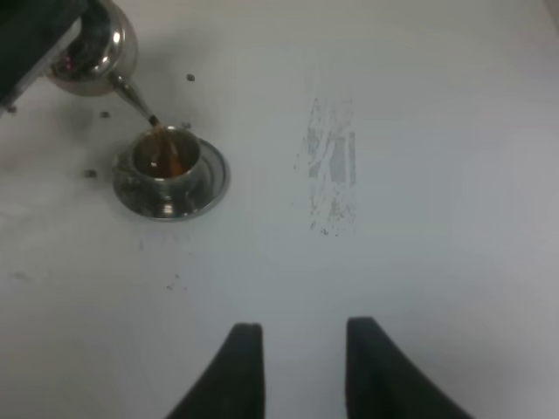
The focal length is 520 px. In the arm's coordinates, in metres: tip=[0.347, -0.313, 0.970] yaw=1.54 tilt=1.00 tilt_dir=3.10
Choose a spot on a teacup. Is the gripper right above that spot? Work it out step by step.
Teacup: pixel (164, 162)
Where the gripper would land: below the picture
Error right in the picture ≈ -0.094 m
Error up in the picture ≈ 0.240 m
Picture right, in the arm's axes = (cos(yaw), sin(yaw)) = (cos(1.54), sin(1.54)) = (0.031, 1.000)
Picture up, in the arm's axes = (-sin(yaw), cos(yaw)) = (-1.000, 0.031)
Move = error right × picture right + error up × picture up = -0.094 × (0.031, 1.000) + 0.240 × (-1.000, 0.031) = (-0.243, -0.087) m
Target = tip + move = (0.347, -0.313) + (-0.243, -0.087) = (0.104, -0.400) m
Distance to move = √((-0.243)² + (-0.087)²) = 0.258 m
Lined up (within 0.02 m)? 0.258 ≥ 0.02, so no
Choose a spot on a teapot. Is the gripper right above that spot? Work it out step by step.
Teapot: pixel (92, 48)
Where the gripper would land: below the picture
Error right in the picture ≈ -0.119 m
Error up in the picture ≈ 0.237 m
Picture right, in the arm's axes = (cos(yaw), sin(yaw)) = (cos(1.54), sin(1.54)) = (0.031, 1.000)
Picture up, in the arm's axes = (-sin(yaw), cos(yaw)) = (-1.000, 0.031)
Move = error right × picture right + error up × picture up = -0.119 × (0.031, 1.000) + 0.237 × (-1.000, 0.031) = (-0.241, -0.112) m
Target = tip + move = (0.347, -0.313) + (-0.241, -0.112) = (0.106, -0.425) m
Distance to move = √((-0.241)² + (-0.112)²) = 0.266 m
Lined up (within 0.02 m)? 0.266 ≥ 0.02, so no
